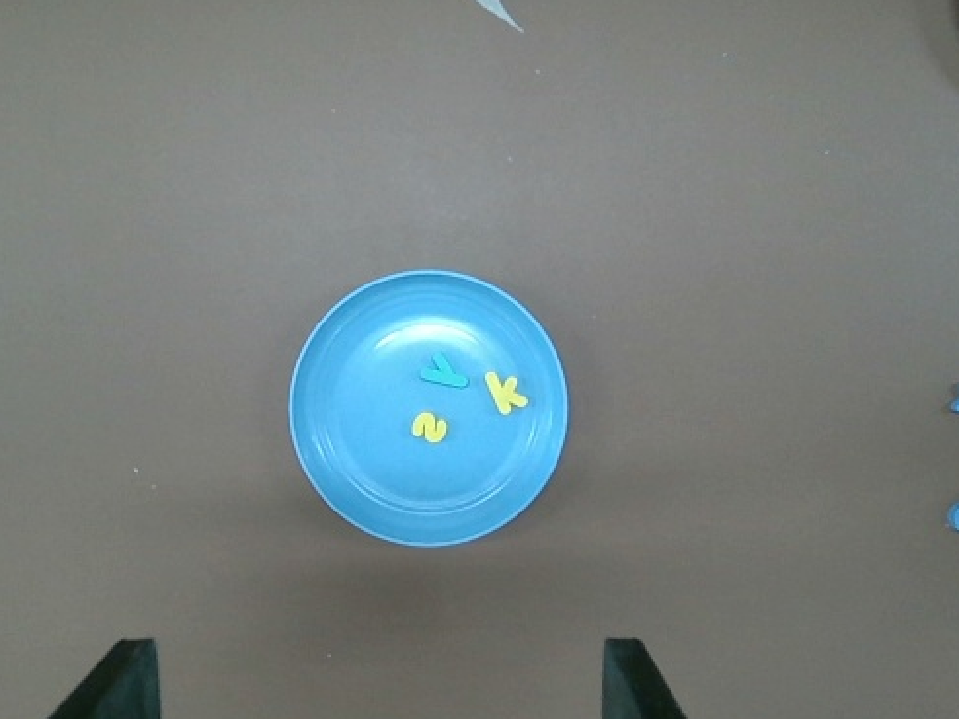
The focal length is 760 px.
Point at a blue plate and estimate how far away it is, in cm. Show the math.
Location: (427, 386)
Endpoints: (291, 408), (566, 408)
Size in the image = 566 - 291 = 275 px
True size: about 19.4 cm
Depth = focal length * true size / size in the image = 760 * 19.4 / 275 = 53.6 cm
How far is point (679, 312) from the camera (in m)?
0.555
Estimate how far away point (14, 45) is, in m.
0.541
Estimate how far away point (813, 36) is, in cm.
54.1
